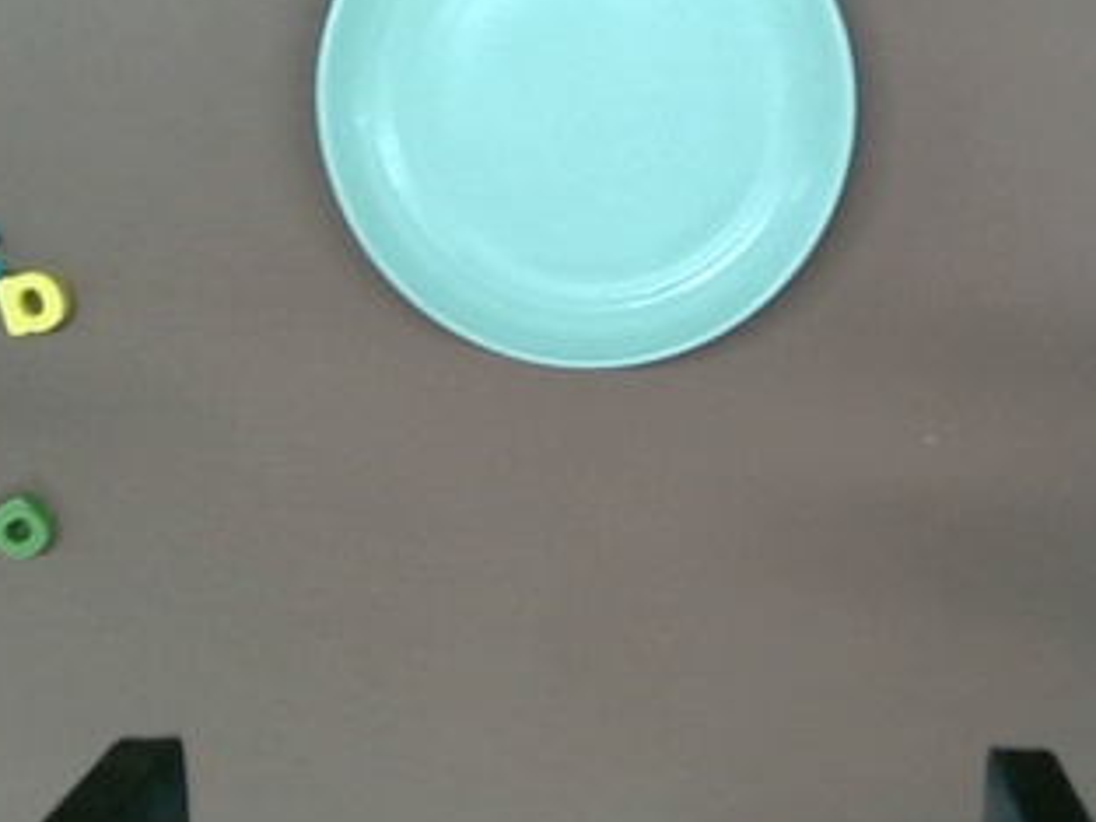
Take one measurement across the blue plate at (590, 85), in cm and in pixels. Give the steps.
True span ≈ 19.8 cm
Edges: (320, 99), (852, 99)
Apparent span = 852 - 320 = 532 px
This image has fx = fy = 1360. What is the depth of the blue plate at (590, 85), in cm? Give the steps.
Depth = focal length × true span / apparent span = 1360 × 19.8 / 532 = 50.6 cm
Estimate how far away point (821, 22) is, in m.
0.501
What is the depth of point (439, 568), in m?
0.572
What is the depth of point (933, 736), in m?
0.587
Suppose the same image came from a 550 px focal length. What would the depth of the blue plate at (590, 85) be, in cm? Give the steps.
Depth = focal length × true span / apparent span = 550 × 19.8 / 532 = 20.5 cm
